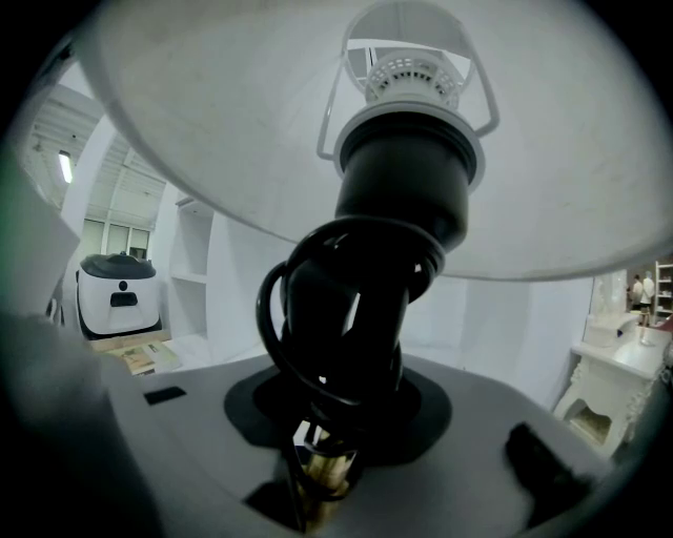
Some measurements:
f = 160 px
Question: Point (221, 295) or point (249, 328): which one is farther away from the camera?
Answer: point (249, 328)

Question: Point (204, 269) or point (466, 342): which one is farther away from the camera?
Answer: point (204, 269)

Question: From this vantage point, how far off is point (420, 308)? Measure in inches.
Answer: 18.2

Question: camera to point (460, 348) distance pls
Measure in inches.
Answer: 16.0

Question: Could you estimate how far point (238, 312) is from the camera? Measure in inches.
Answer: 17.4

